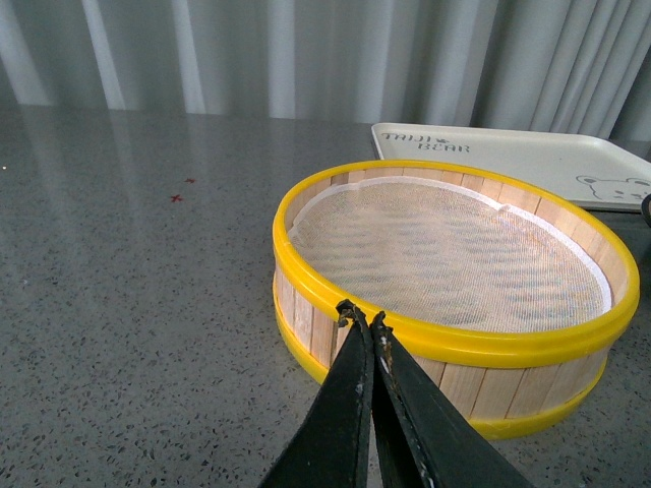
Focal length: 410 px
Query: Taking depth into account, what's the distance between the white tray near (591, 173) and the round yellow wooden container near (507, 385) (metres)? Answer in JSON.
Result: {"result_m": 0.497}
